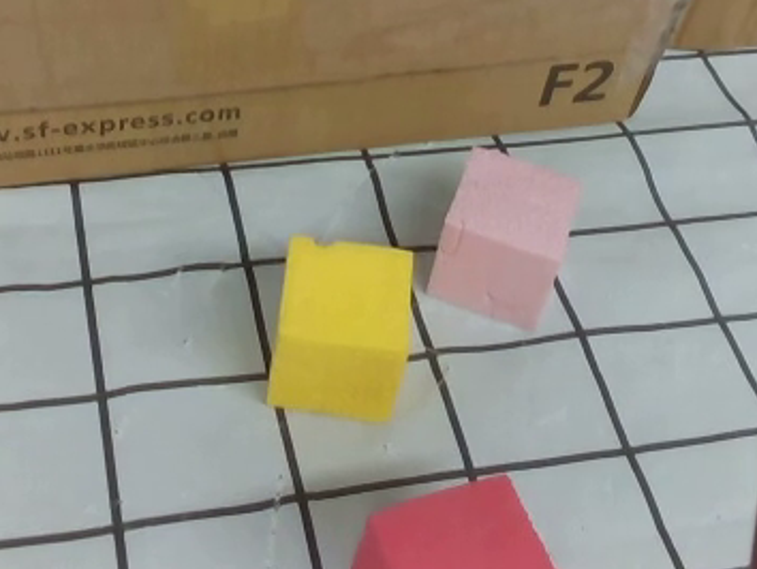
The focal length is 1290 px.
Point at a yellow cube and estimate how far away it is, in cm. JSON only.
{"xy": [345, 334], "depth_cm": 35.9}
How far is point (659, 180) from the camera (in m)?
0.47
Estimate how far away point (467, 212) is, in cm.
39.8
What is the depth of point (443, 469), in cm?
37.6
